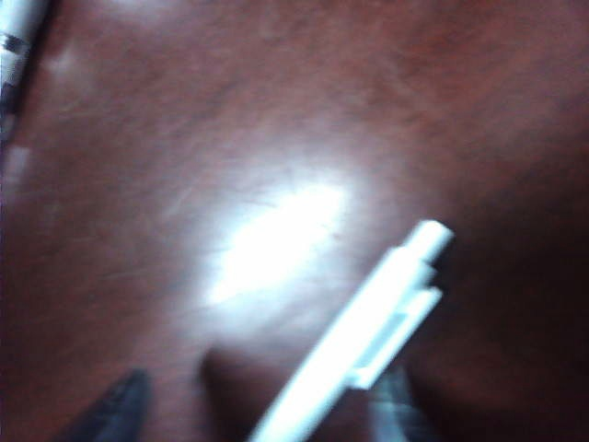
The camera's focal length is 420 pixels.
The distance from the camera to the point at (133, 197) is 12 cm.
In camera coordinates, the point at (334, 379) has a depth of 10 cm.
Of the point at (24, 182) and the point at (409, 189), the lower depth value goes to the point at (409, 189).
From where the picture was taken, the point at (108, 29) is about 12 cm away.
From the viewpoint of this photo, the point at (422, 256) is 9 cm away.
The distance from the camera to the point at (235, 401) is 11 cm.
